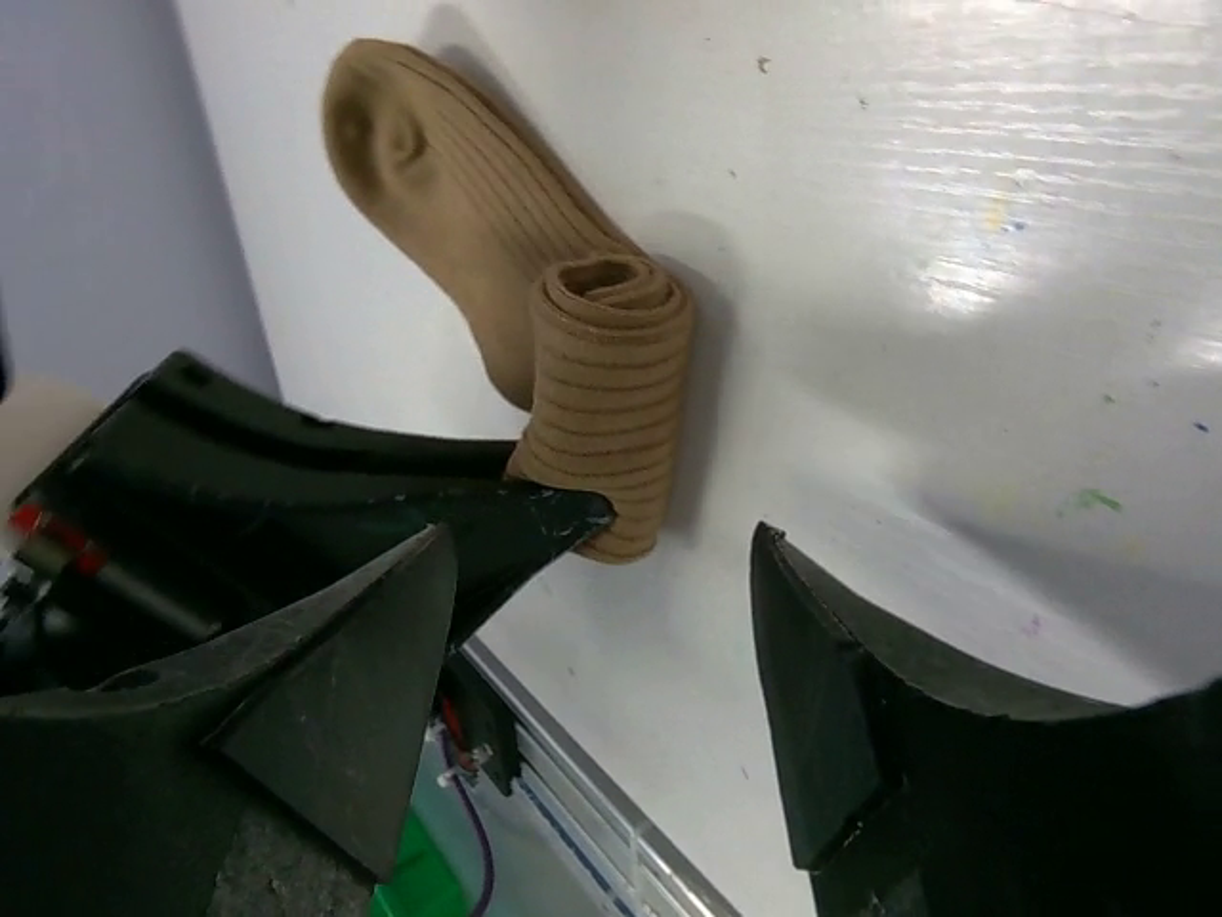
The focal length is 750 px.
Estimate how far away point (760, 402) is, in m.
0.182
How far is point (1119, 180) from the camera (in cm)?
10.9
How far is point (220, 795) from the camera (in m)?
0.066
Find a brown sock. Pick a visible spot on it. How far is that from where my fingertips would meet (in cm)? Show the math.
Where the fingertips would meet: at (599, 548), depth ~ 14.9 cm
Brown sock: at (579, 323), depth ~ 17.3 cm
Forward = object depth - fingertip depth = 17.3 - 14.9 = 2.4 cm
Right of the fingertips ~ -0.5 cm
Down from the fingertips ~ -4.9 cm
Distance = sqrt(forward**2 + right**2 + down**2) = sqrt(2.4**2 + (-0.5)**2 + (-4.9)**2) = 5.5 cm
